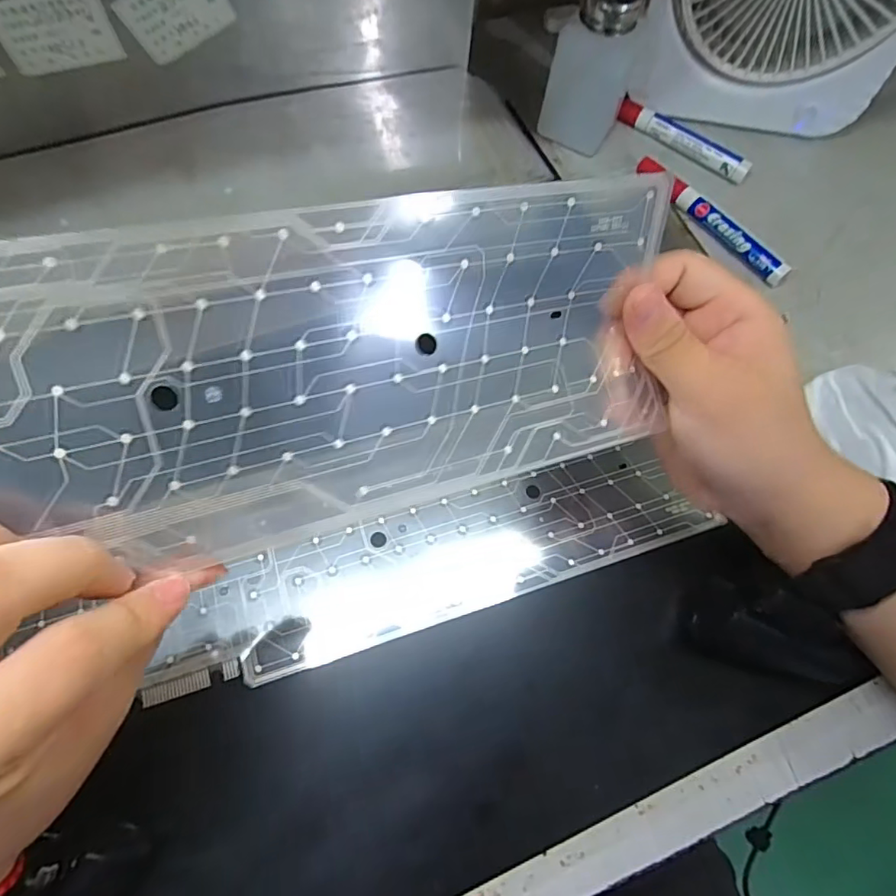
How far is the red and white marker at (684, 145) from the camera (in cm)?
44.1
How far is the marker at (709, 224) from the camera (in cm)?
40.8
